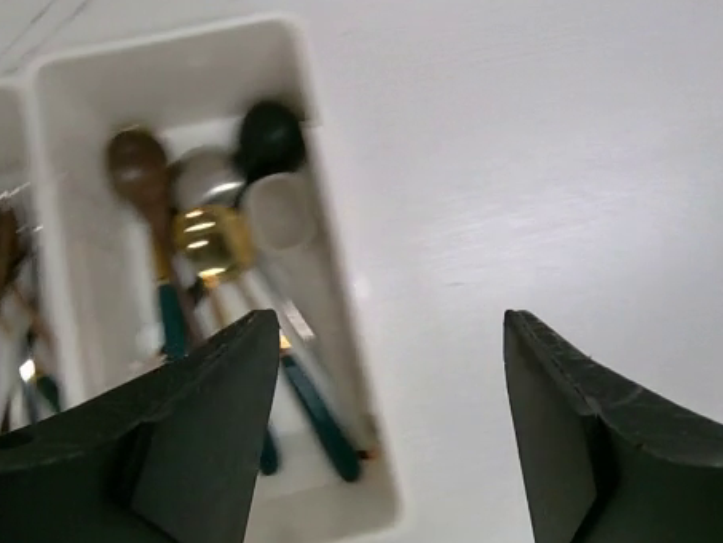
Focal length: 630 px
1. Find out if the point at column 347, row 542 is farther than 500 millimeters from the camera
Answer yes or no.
No
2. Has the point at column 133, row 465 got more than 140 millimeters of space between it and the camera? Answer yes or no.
No
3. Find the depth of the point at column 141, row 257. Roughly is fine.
~392 millimeters
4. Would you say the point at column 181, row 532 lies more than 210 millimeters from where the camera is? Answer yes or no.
No
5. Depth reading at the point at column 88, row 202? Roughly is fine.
~352 millimeters
